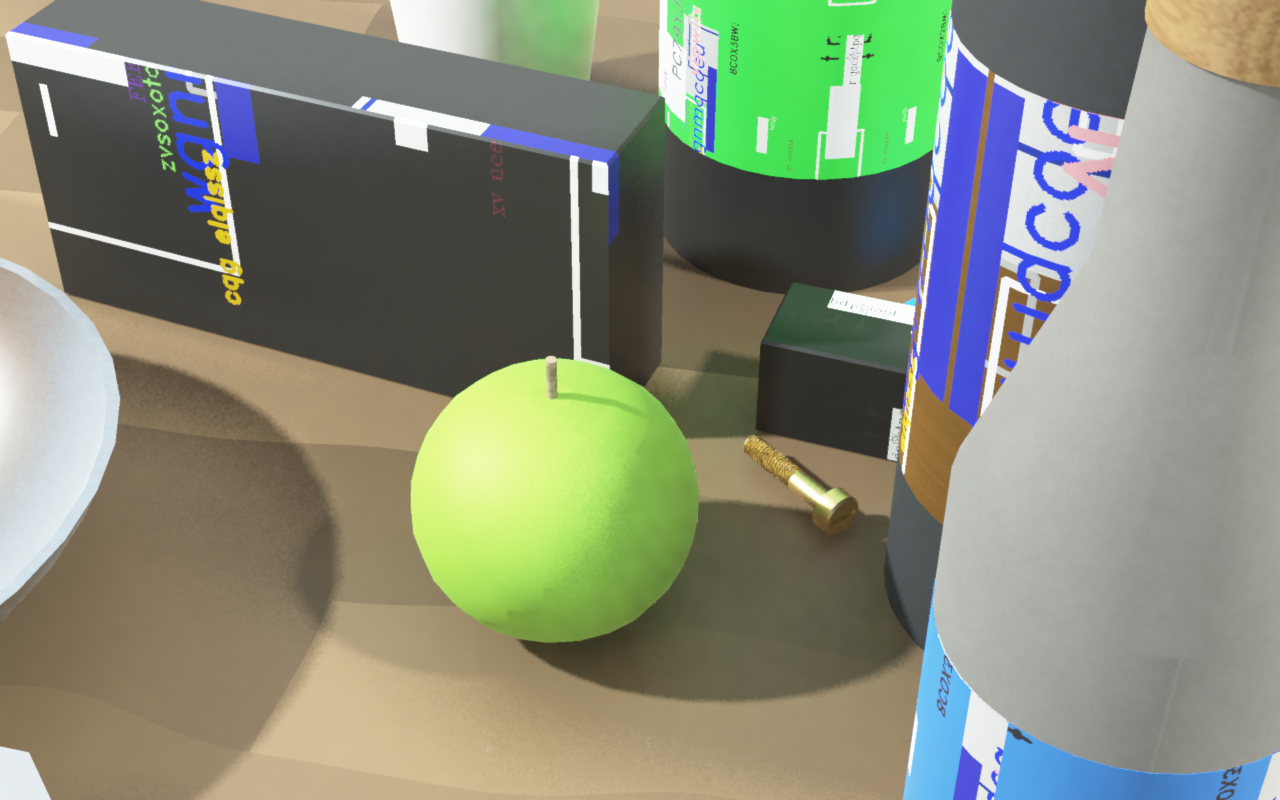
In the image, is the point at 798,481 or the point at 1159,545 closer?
the point at 1159,545

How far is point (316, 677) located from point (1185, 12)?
27.7 cm

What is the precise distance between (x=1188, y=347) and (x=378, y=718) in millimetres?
238

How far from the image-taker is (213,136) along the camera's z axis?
485 mm

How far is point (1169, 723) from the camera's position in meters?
0.252

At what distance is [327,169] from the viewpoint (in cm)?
47.7

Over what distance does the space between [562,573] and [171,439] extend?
0.477ft

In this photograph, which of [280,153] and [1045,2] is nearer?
[1045,2]

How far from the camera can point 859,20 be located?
493 millimetres

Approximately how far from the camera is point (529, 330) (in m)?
0.482

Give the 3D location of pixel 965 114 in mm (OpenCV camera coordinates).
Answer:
(62, -55, 356)

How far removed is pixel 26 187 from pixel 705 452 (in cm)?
24.9

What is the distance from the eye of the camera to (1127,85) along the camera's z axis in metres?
0.326

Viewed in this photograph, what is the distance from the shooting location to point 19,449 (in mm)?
466

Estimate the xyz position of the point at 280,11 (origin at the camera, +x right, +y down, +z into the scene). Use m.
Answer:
(-0.133, -0.144, 0.689)

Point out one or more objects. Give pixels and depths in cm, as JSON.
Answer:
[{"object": "bolt", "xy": [824, 502], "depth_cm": 46.0}]

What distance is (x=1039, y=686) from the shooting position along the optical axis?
25.8 cm

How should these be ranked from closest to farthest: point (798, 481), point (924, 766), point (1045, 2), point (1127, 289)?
point (1127, 289), point (924, 766), point (1045, 2), point (798, 481)
